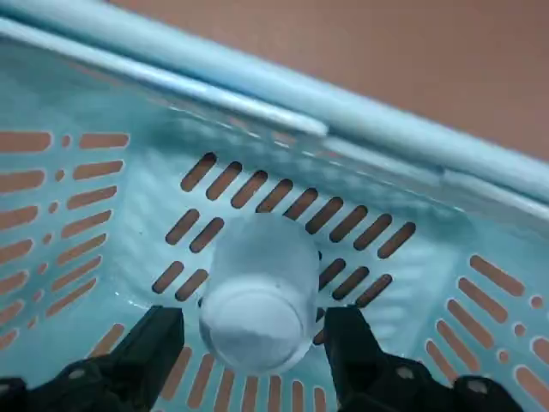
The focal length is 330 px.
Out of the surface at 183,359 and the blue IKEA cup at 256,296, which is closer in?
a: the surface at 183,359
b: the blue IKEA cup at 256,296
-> b: the blue IKEA cup at 256,296
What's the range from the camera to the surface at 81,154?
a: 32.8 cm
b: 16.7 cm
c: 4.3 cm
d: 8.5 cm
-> b: 16.7 cm
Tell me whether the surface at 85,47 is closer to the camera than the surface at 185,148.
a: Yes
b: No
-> a: Yes
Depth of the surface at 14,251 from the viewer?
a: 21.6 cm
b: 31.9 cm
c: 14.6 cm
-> c: 14.6 cm
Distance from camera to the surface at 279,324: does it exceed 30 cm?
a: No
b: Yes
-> a: No
